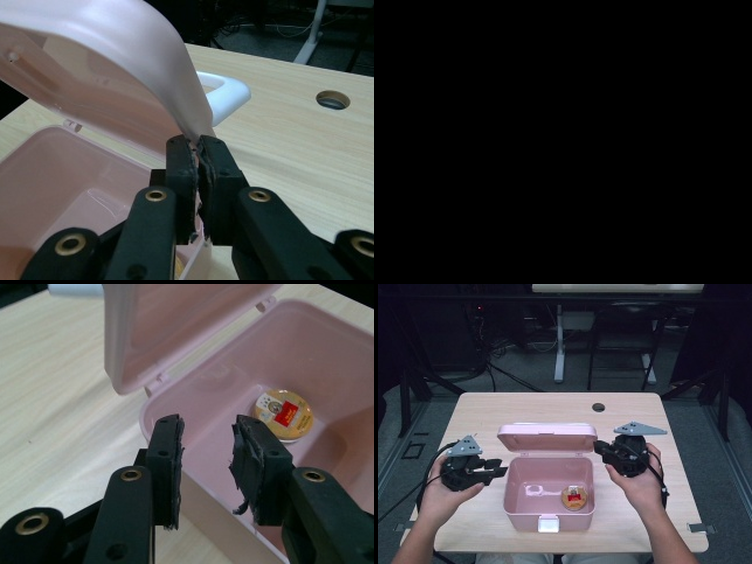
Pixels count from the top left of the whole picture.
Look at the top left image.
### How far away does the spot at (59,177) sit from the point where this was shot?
31.3 cm

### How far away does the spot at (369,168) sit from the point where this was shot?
34.4 cm

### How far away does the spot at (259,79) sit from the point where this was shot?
48.7 cm

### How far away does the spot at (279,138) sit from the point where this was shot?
39.1 cm

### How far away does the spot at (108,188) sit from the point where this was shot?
34.0 cm

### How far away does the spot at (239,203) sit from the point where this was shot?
7.0 cm

